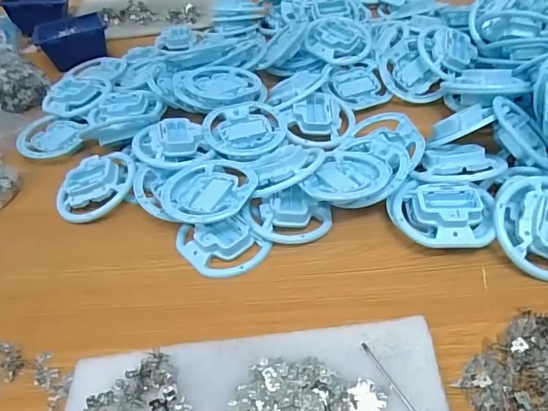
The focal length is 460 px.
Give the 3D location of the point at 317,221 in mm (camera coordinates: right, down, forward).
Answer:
(48, 18, 508)

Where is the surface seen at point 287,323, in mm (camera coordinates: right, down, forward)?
(13, 110, 424)

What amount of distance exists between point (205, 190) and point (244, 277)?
4.51 inches

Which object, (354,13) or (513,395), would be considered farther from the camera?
(354,13)

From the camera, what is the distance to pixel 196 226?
502 millimetres

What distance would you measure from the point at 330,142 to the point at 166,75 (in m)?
0.278

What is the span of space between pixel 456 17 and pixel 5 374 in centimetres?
77.2

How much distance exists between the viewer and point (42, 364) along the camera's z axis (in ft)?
1.358

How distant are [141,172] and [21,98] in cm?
33.1

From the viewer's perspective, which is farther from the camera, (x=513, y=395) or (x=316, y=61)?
(x=316, y=61)

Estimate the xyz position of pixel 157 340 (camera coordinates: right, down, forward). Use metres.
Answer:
(-0.110, 0.127, 0.428)

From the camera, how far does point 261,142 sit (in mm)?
580

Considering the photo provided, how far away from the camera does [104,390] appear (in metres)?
0.373

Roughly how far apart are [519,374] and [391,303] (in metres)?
0.117

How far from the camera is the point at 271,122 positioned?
60.5 cm

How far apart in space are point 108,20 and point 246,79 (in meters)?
0.472

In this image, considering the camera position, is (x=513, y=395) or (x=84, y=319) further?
(x=84, y=319)

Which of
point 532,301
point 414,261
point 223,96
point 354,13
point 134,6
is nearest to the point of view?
point 532,301

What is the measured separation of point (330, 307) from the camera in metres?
0.437

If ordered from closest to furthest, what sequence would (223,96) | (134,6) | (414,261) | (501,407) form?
(501,407)
(414,261)
(223,96)
(134,6)

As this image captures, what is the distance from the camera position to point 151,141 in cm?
56.5

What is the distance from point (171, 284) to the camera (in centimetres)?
47.1

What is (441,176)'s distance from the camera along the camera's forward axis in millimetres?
486
